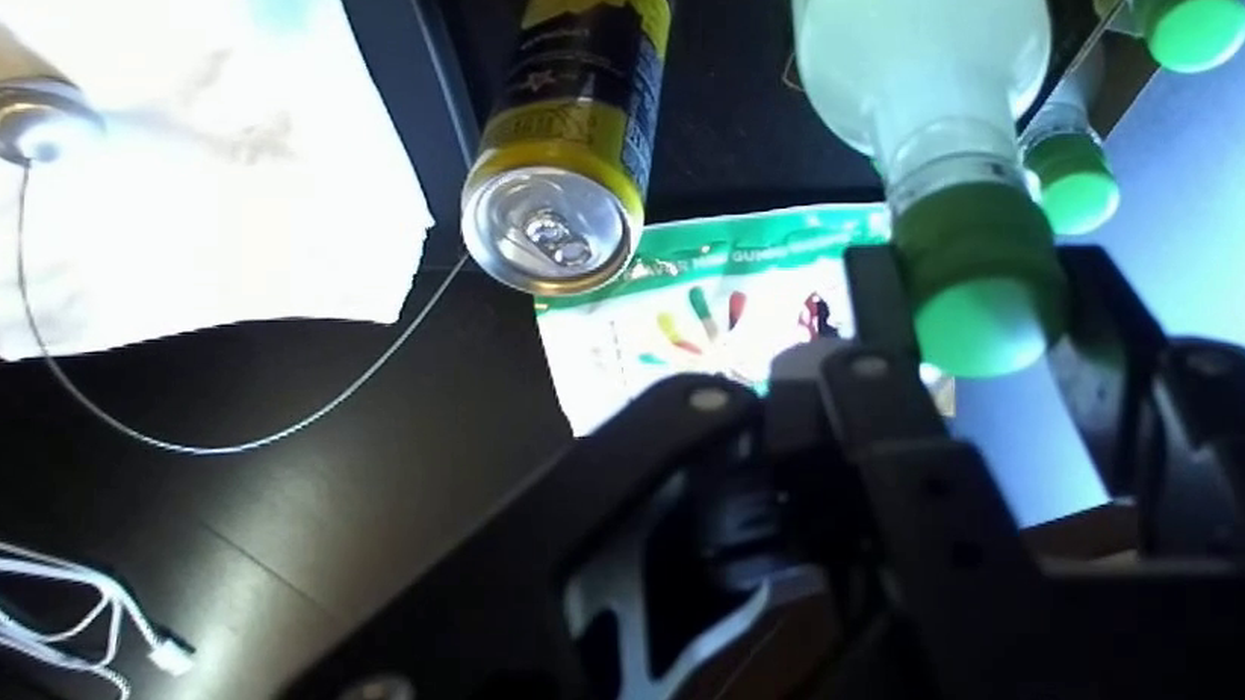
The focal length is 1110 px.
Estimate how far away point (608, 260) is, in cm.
35.6
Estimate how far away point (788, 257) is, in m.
0.533
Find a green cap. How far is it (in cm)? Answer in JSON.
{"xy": [987, 281], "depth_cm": 15.5}
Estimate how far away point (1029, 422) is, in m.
0.633
